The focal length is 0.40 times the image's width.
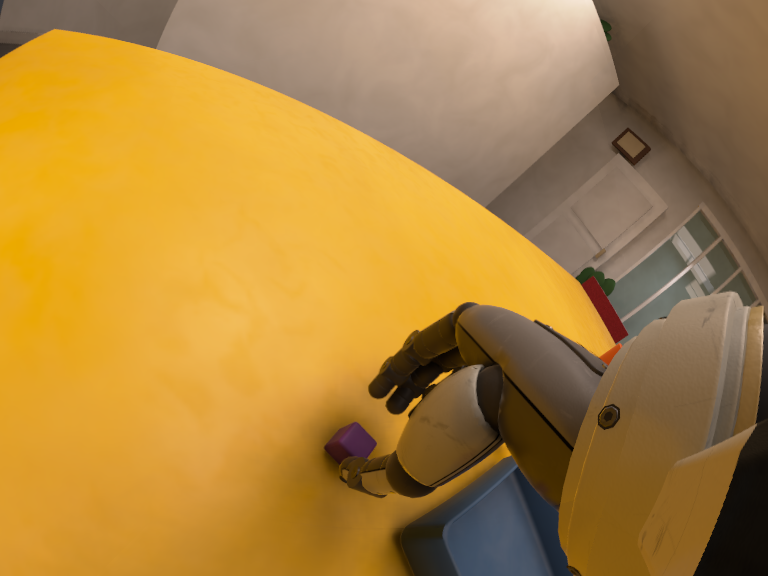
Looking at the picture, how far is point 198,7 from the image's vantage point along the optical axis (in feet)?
2.70

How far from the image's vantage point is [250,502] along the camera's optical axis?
10.3 centimetres

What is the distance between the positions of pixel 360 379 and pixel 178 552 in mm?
147

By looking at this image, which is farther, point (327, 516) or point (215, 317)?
point (215, 317)

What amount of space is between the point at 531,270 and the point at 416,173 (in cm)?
45.0

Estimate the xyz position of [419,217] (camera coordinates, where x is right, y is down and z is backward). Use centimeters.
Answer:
(5.2, -10.3, -43.7)

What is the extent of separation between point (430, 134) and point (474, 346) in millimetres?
2291

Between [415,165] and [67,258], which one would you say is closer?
[67,258]

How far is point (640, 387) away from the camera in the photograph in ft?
0.10

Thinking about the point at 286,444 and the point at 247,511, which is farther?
the point at 286,444

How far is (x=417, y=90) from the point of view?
169.7 cm

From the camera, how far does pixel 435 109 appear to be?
1.86 m

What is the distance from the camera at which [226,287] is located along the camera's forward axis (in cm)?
16.4

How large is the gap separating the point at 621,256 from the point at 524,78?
2.49 metres

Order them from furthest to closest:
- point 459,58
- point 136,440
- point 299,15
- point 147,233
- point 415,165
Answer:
1. point 459,58
2. point 299,15
3. point 415,165
4. point 147,233
5. point 136,440

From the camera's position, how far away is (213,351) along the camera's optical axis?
13.7 centimetres

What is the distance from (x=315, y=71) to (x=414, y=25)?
0.64 m

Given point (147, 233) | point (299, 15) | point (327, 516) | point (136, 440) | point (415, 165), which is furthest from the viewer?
point (299, 15)

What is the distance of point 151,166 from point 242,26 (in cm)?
157.8

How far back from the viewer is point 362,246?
0.945 feet

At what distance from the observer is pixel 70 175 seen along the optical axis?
0.11m

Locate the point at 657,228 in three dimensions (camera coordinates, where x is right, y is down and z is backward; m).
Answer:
(3.291, -0.716, -2.592)

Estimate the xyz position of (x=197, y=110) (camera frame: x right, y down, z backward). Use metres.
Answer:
(-0.196, -0.187, -0.242)
